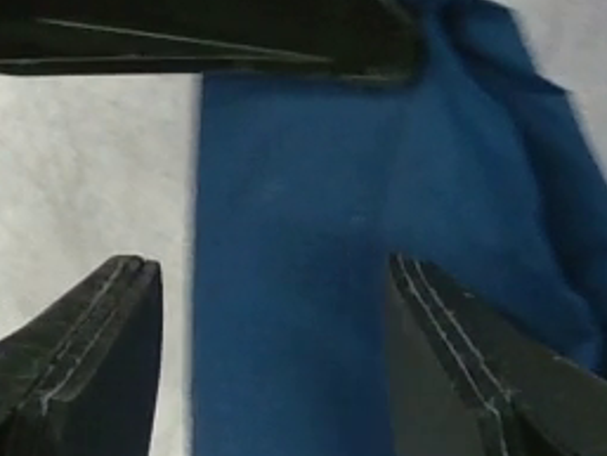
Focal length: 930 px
- the spot at pixel column 206, row 244 camera range: 0.178m
- farther of the spot at pixel column 395, row 112 and the spot at pixel column 483, row 407: The spot at pixel column 395, row 112
- the spot at pixel column 546, row 424 distance to camera: 0.081m
- depth reading for the spot at pixel column 416, row 211: 0.158m
